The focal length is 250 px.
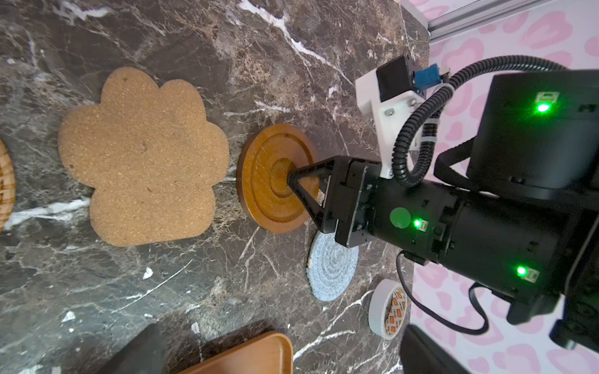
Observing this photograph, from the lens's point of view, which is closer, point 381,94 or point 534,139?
point 534,139

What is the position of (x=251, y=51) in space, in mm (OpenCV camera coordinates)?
(-47, -123, 244)

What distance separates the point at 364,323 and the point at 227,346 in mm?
262

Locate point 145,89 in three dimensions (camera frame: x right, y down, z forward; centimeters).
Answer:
(-11.3, -6.6, 17.5)

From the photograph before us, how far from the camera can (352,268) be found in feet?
1.22

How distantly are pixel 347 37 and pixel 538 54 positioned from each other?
373 millimetres

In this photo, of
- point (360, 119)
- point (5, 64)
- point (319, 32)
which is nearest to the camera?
point (5, 64)

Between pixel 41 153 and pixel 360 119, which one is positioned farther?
pixel 360 119

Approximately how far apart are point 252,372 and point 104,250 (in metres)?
0.19

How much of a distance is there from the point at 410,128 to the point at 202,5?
0.629ft

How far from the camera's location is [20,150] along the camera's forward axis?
13.6 cm

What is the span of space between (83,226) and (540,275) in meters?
0.28

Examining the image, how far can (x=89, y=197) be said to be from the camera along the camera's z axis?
0.524 feet

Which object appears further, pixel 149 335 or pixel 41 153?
pixel 41 153

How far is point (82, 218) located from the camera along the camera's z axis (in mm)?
157

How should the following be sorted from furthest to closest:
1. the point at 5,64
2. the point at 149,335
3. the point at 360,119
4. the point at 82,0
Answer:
the point at 360,119 → the point at 82,0 → the point at 5,64 → the point at 149,335

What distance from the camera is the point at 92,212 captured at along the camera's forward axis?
0.16 m

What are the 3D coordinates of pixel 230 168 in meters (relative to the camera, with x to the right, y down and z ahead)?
(-0.067, -0.016, 0.234)

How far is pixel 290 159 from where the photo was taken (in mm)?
274

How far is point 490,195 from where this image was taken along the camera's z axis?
0.18 meters

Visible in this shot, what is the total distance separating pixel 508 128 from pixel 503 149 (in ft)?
0.03

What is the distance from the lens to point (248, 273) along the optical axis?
25.4 cm

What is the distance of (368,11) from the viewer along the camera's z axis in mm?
376
